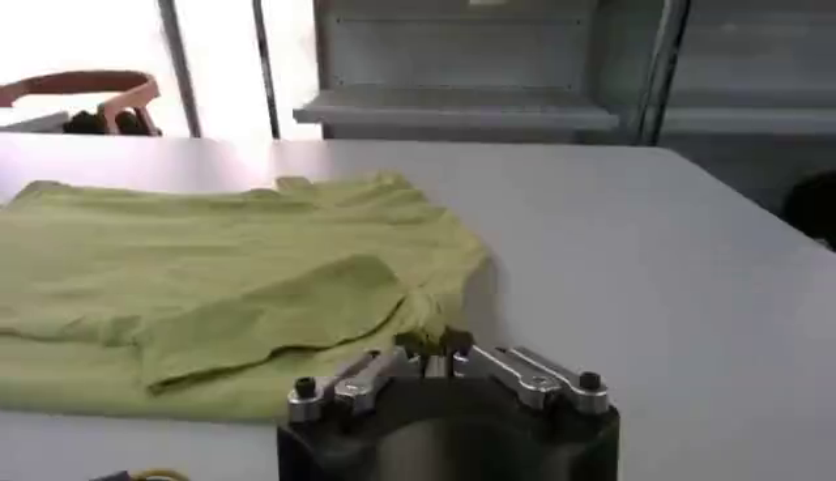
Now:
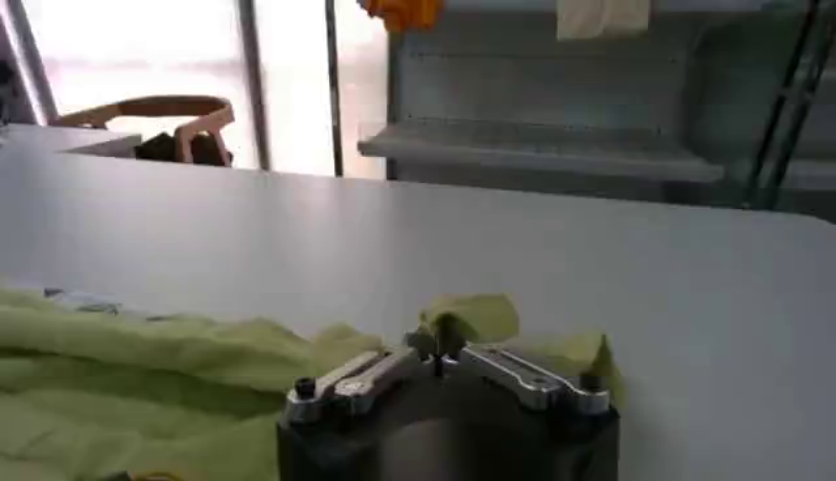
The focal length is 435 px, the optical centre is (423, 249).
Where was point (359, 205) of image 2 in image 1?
[301, 160]
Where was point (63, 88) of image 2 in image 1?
out of view
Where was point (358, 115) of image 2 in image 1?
[291, 85]
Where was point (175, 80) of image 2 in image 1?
[88, 54]
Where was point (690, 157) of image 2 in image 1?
[593, 109]
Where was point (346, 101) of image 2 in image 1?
[278, 72]
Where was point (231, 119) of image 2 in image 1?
[157, 94]
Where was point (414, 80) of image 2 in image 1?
[342, 47]
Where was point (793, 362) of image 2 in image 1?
[614, 238]
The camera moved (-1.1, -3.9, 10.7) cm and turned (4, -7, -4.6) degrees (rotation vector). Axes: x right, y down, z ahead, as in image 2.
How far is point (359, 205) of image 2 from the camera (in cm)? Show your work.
Match in image 1: (301, 160)
Lens distortion: small
Corrected for the turn = (301, 160) rotated by (-4, 7, 4.6) degrees = (364, 186)
Disparity in y = 186 - 205 = -19 px
Pixels from centre = 186 - 249 = -63 px
Depth = (focal length · move down - pixels from centre · move ahead) / disparity = (435 · (-3.9) - (-63) · 10.7) / (-19) = (-1696.5 - (-674.1)) / (-19) = -1022.4 / (-19) = 53.8 cm
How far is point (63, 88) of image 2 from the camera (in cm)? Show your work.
Match in image 1: out of view, so can't triangulate
Depth by eye ≈ 212.7 cm
